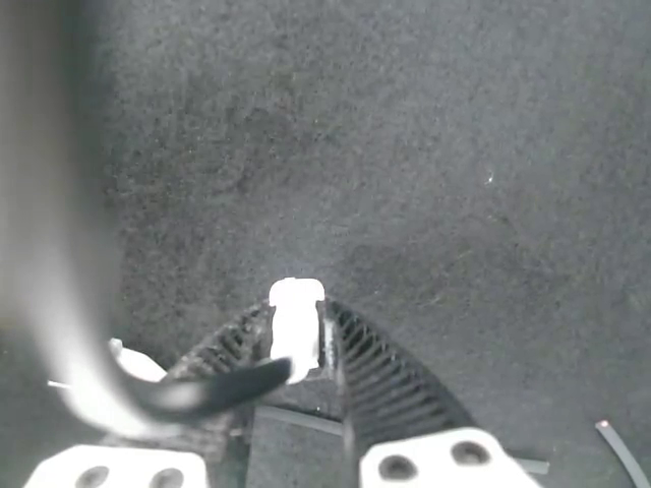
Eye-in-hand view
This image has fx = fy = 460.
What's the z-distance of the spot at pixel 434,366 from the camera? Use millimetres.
170
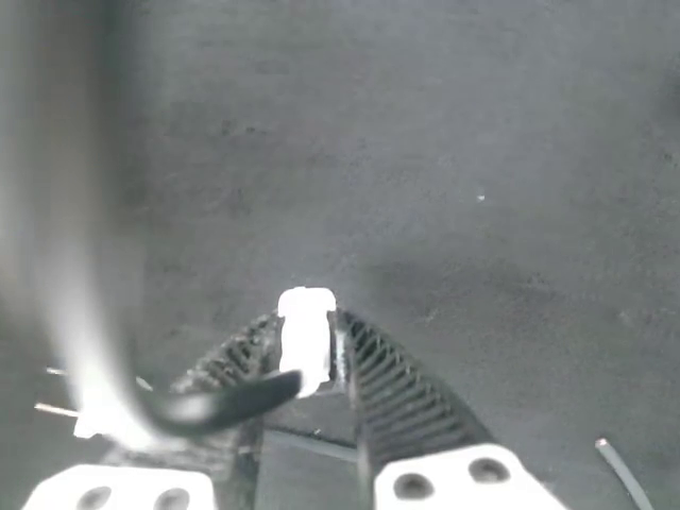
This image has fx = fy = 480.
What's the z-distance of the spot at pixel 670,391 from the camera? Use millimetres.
182
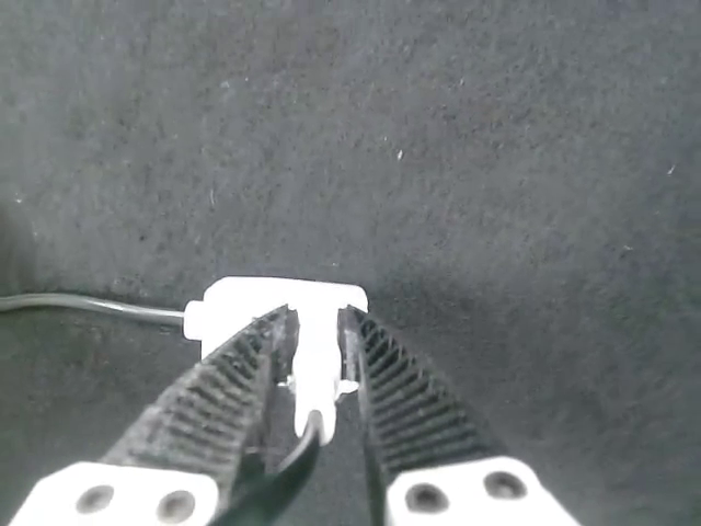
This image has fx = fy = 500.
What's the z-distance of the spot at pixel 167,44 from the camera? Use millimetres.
153
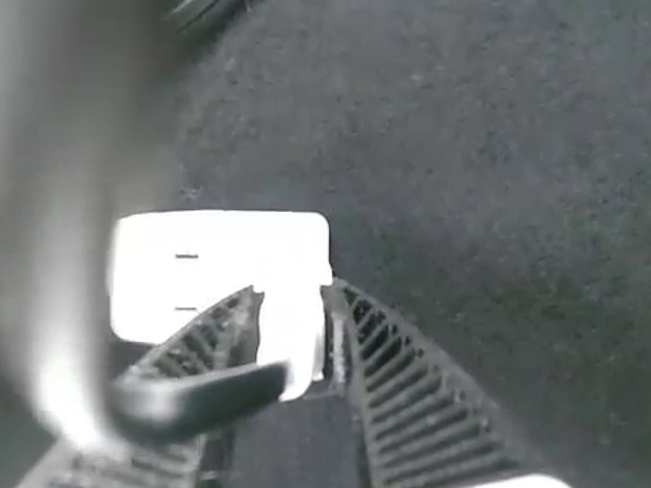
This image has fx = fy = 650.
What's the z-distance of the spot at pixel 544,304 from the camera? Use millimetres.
155
